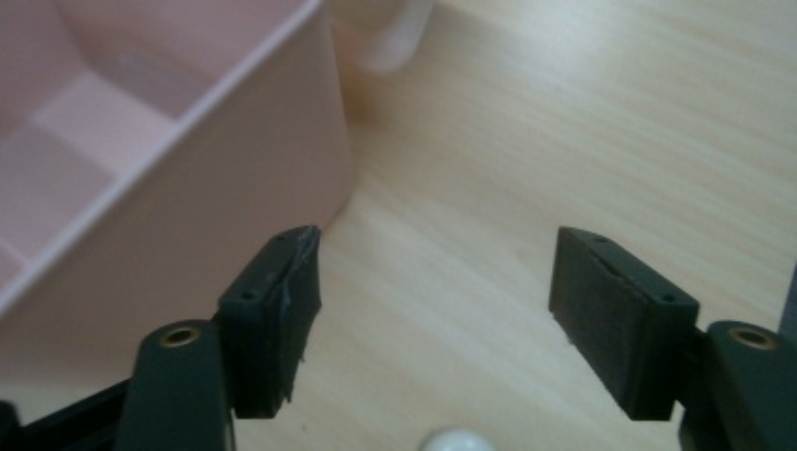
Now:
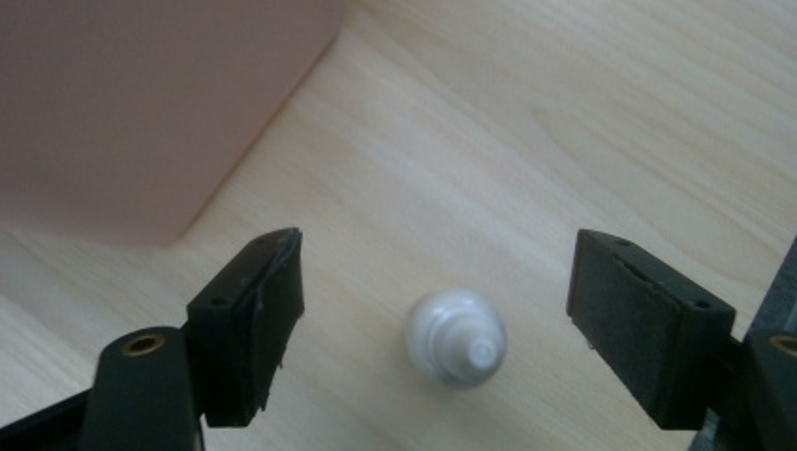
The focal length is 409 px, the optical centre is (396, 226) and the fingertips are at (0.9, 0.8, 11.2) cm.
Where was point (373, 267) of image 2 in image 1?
[383, 402]
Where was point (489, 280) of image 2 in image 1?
[491, 415]
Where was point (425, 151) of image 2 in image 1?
[428, 292]
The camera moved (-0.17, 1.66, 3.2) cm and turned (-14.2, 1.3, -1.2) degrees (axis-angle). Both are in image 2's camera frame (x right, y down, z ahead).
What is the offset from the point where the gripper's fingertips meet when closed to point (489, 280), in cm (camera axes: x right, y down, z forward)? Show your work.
Same point in image 1: (491, 415)
Lens distortion: small
With the camera's turn undone = (491, 415) rotated by (14.2, -1.3, 1.2) degrees = (472, 304)
Parallax in y = 304 - 280 = 24 px
Pixels from centre = 304 - 226 = 78 px
Depth = (focal length * move down - pixels from centre * move ahead) / parallax = (409 * 1.66 - 78 * 3.2) / 24 = (678.94 - 249.6) / 24 = 429.34 / 24 = 17.9 cm
Right of the camera = (x - centre x) * depth / focal length = (489 - 396) * 17.9 / 409 = 4.1 cm
Down from the camera = (y - centre y) * depth / focal length = (280 - 226) * 17.9 / 409 = 2.4 cm
Offset = (right, down, depth) - fingertips = (4.1, 2.4, 17.9) - (0.9, 0.8, 11.2) = (3.2, 1.6, 6.7) cm
Between the fingers? no
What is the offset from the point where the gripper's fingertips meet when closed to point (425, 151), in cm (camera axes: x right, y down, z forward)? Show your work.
Same point in image 1: (428, 292)
Lens distortion: small
With the camera's turn undone = (428, 292) rotated by (14.2, -1.3, 1.2) degrees = (418, 191)
Parallax in y = 191 - 151 = 40 px
Pixels from centre = 191 - 226 = -35 px
Depth = (focal length * move down - pixels from centre * move ahead) / parallax = (409 * 1.66 - (-35) * 3.2) / 40 = (678.94 - (-112)) / 40 = 790.94 / 40 = 19.8 cm
Right of the camera = (x - centre x) * depth / focal length = (425 - 396) * 19.8 / 409 = 1.4 cm
Down from the camera = (y - centre y) * depth / focal length = (151 - 226) * 19.8 / 409 = -3.6 cm
Offset = (right, down, depth) - fingertips = (1.4, -3.6, 19.8) - (0.9, 0.8, 11.2) = (0.5, -4.4, 8.6) cm
Between the fingers? no
